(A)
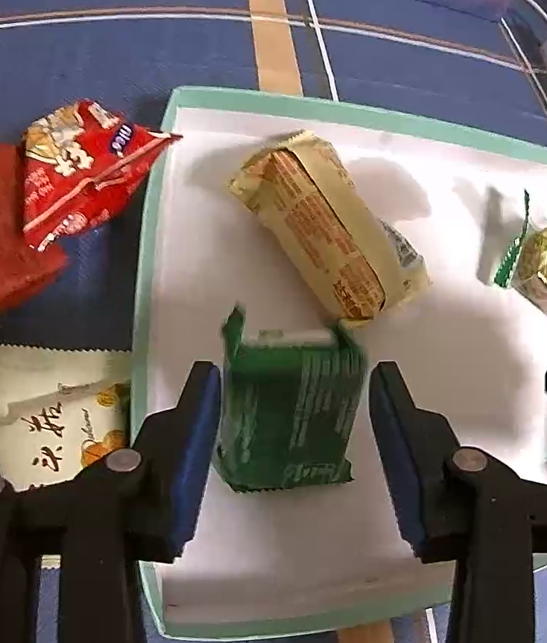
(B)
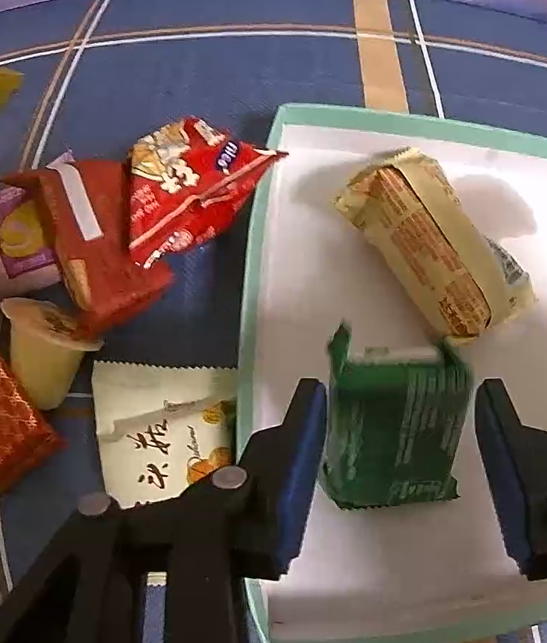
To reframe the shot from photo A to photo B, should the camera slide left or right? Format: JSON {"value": "left"}
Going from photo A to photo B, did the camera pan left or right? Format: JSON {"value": "left"}
